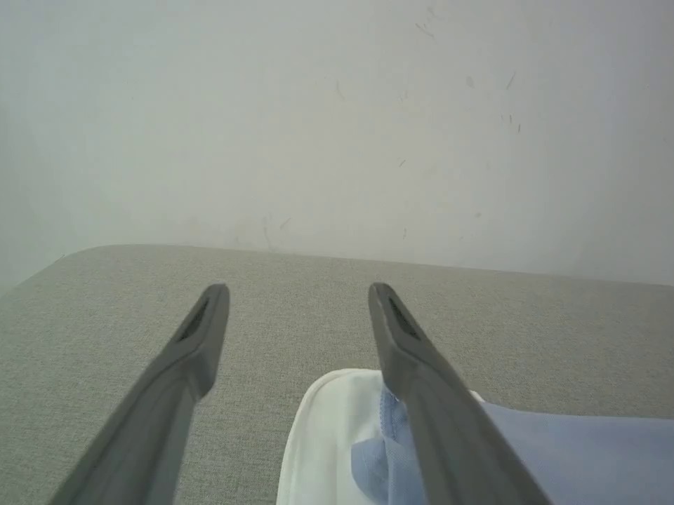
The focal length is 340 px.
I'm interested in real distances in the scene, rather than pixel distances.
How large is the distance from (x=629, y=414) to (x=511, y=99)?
1.627 ft

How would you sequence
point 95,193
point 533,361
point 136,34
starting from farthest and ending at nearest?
point 95,193
point 136,34
point 533,361

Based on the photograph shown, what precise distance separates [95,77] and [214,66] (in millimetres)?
215

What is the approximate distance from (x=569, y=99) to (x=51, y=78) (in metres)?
0.89

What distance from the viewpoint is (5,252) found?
70.8 centimetres

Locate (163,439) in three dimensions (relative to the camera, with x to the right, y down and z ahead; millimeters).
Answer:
(-32, 35, 59)

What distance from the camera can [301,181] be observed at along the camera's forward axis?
25.36 inches

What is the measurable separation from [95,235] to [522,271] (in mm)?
888

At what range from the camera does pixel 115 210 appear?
0.67 meters

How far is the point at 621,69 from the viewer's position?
568mm

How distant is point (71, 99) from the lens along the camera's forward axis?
22.93 inches

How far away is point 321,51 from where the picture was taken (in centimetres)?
55.9

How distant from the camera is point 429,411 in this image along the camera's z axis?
6.9 cm

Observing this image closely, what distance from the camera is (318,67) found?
0.57 meters

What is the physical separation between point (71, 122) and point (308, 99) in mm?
442

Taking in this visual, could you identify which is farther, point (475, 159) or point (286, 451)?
point (475, 159)

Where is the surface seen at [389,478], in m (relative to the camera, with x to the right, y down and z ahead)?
(0.032, 0.139, 0.204)

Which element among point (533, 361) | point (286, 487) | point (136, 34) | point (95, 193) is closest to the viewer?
point (286, 487)

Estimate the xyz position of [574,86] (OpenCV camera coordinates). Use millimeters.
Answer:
(383, -268, 578)

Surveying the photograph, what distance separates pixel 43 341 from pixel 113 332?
0.211ft

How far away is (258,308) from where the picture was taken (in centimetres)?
35.8

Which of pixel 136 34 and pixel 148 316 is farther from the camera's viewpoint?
pixel 136 34

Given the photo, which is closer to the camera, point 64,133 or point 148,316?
point 148,316
